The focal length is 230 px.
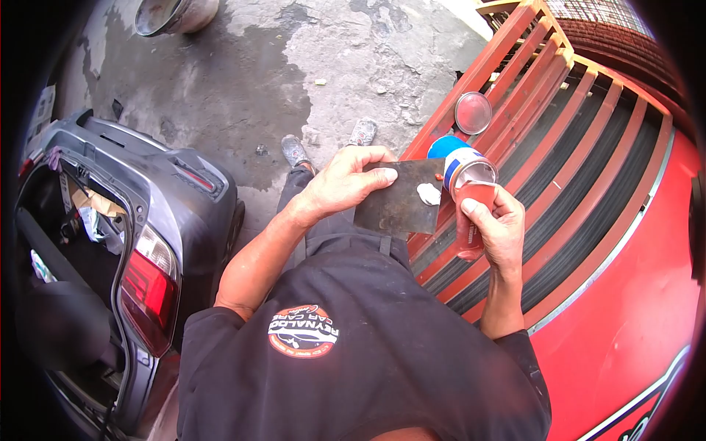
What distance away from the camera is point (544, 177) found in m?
0.748

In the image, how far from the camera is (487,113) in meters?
0.650

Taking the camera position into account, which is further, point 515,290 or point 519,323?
point 519,323

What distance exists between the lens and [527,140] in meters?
0.846

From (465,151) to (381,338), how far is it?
59.3 centimetres

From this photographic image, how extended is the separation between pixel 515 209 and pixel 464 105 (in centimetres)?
55.9

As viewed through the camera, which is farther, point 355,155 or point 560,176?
point 560,176

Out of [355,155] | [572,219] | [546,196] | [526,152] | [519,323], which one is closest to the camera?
[355,155]

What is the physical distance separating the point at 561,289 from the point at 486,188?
632mm

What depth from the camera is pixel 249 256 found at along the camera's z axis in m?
0.284

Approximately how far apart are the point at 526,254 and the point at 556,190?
0.276 metres

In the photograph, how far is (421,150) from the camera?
72.5 centimetres

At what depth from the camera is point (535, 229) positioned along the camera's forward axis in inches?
28.22

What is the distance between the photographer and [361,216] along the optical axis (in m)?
0.331

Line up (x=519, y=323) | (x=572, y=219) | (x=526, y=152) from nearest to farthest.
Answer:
(x=519, y=323) → (x=572, y=219) → (x=526, y=152)

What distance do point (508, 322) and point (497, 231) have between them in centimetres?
18.4

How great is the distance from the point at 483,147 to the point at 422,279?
62.9 centimetres

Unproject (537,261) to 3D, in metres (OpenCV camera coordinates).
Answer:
(0.584, 0.111, 0.605)

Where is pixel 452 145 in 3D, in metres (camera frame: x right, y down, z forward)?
(0.272, -0.262, 0.640)

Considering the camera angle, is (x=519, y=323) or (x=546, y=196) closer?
(x=519, y=323)

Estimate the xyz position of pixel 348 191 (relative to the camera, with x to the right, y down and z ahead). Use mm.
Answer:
(-20, -43, 254)

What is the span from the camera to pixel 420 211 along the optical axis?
1.065ft

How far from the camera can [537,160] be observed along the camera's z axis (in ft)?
2.158
